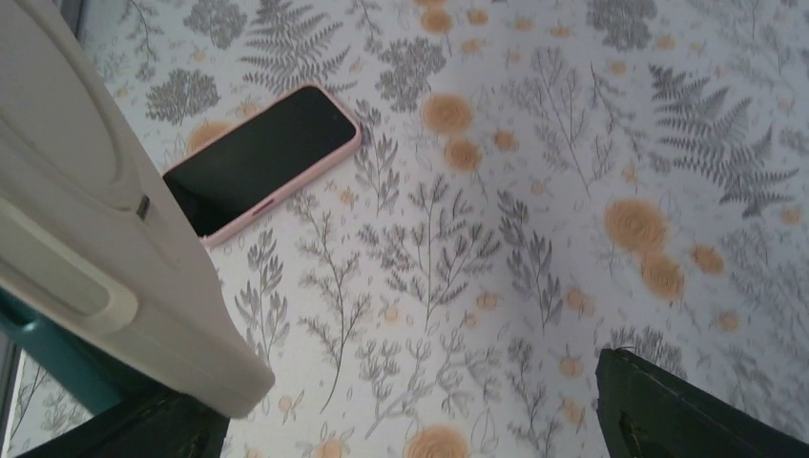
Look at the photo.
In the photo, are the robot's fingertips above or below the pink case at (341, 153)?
Below.
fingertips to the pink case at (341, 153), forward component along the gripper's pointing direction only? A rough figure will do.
0.24 meters.
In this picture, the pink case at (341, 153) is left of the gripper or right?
Left.
